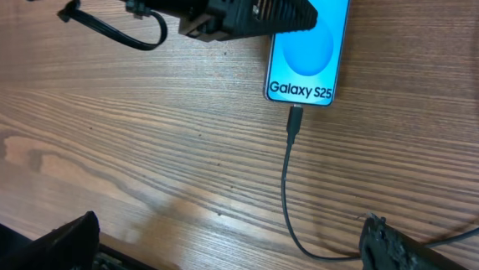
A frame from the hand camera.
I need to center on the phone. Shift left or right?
right
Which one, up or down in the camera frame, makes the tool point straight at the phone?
up
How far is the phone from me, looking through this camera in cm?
24.0
